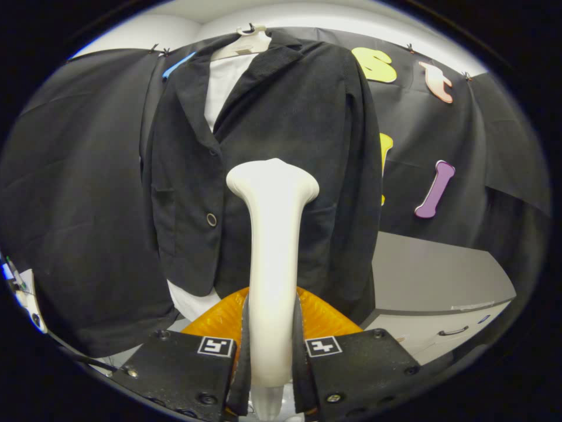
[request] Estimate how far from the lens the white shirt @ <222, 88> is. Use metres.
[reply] Depth: 0.249 metres.
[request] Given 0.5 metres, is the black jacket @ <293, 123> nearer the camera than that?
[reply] yes
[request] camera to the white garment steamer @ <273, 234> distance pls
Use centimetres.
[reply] Approximately 13.0 centimetres.
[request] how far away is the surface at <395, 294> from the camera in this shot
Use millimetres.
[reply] Maybe 222 millimetres.
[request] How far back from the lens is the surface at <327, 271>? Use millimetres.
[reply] Roughly 290 millimetres from the viewpoint.
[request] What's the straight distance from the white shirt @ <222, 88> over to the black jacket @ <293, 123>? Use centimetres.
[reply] 16.0 centimetres
